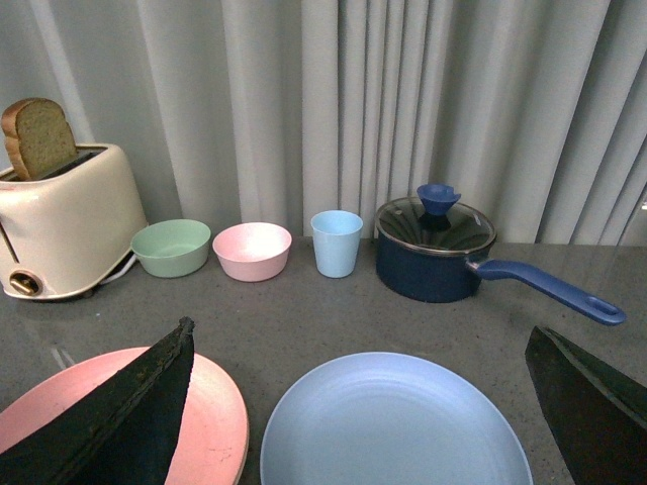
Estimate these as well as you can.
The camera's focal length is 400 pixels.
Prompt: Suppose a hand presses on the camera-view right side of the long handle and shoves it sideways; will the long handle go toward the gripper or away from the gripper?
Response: Toward the gripper

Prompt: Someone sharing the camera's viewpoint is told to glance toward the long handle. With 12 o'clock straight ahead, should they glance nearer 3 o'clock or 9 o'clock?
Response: 3 o'clock

